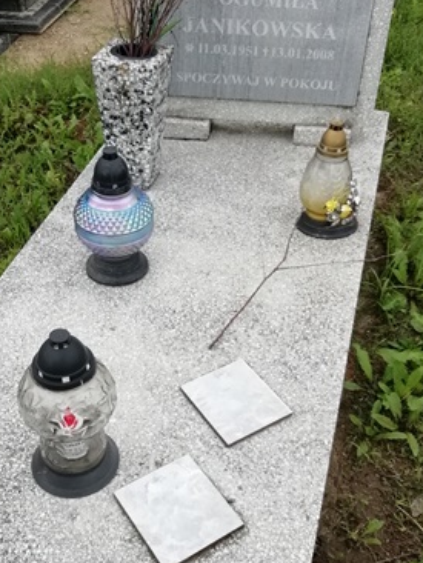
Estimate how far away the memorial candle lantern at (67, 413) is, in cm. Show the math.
Opposite edges: (56, 329), (85, 497)
Actual size: about 26.9 cm
Size in pixels = sqrt((85 - 56)^2 + (497 - 329)^2) = 170 px
Focal length: about 740 px
Depth = focal length * actual size / size in pixels = 740 * 26.9 / 170 = 117.1 cm
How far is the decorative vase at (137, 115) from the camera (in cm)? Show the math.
Opposite edges: (160, 46), (146, 191)
Actual size: about 37.1 cm
Size in pixels = sqrt((160 - 146)^2 + (191 - 46)^2) = 146 px
Depth = focal length * actual size / size in pixels = 740 * 37.1 / 146 = 188.0 cm
